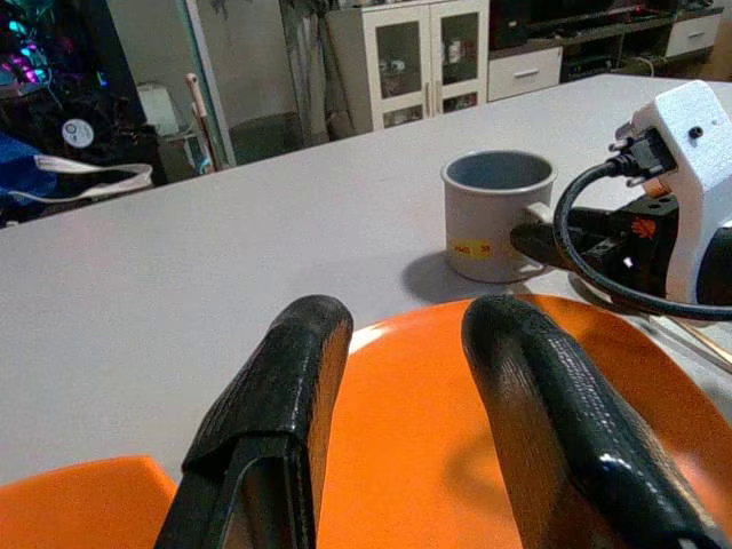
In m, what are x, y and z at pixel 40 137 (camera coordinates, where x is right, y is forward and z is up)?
(-0.574, 0.811, 0.237)

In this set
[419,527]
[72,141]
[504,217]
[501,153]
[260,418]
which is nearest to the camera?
[260,418]

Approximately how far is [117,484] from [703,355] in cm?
30.2

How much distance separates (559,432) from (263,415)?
3.9 cm

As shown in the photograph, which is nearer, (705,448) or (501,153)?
(705,448)

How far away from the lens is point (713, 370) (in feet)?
0.848

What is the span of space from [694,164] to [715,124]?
26mm

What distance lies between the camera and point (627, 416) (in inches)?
2.42

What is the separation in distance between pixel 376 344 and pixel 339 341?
0.195m

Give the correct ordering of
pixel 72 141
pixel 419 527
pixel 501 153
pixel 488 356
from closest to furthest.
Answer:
pixel 488 356 → pixel 419 527 → pixel 501 153 → pixel 72 141

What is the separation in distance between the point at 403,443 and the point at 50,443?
0.198 metres

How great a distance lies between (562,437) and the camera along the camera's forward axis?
0.060 meters

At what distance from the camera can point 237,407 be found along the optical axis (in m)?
0.065

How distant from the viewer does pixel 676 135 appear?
0.199 meters

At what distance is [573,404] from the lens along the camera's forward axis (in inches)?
2.47

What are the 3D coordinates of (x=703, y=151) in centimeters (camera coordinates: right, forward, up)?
(14.3, 20.1, 5.3)

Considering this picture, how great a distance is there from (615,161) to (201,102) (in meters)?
1.045

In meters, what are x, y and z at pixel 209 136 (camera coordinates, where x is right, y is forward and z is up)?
(-0.381, 1.108, 0.325)

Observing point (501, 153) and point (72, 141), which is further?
point (72, 141)

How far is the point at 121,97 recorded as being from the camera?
985 millimetres

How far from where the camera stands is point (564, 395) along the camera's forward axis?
0.064m

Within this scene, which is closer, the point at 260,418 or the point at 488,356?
the point at 260,418

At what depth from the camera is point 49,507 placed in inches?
6.65
